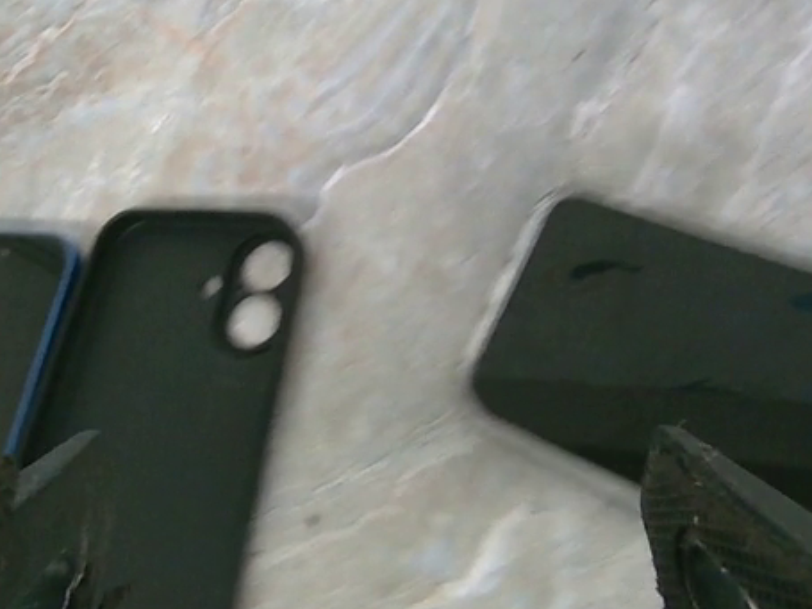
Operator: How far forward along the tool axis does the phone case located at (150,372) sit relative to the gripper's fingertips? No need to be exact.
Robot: Approximately 0.10 m.
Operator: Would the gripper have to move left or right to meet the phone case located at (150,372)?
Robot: Left.
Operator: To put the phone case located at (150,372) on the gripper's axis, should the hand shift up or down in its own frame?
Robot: Down.
